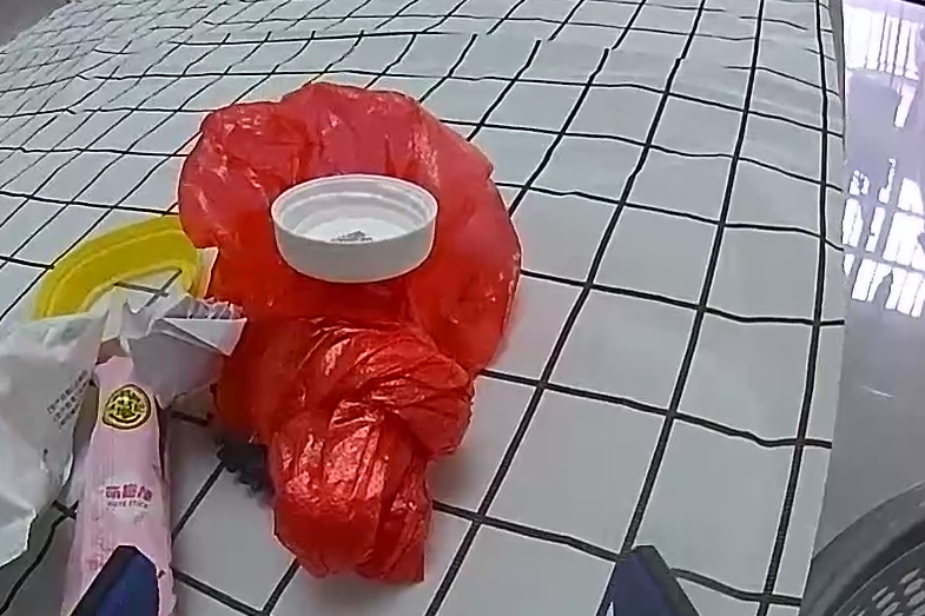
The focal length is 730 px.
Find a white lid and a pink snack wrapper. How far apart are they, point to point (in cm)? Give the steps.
White lid: at (356, 227), depth ≈ 16.4 cm
Pink snack wrapper: at (127, 527), depth ≈ 17.3 cm
Gap in the image plane ≈ 9.3 cm
Depth gap = 17.3 − 16.4 = 0.9 cm
Total distance = √(gap in the image plane² + depth gap²) = √(9.3² + 0.9²) = 9.3 cm
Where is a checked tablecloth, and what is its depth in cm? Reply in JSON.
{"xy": [497, 32], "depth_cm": 38.5}
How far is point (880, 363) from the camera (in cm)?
104.8
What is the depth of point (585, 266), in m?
0.236
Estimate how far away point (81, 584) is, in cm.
16.3
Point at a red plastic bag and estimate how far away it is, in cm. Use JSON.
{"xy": [369, 315], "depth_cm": 17.4}
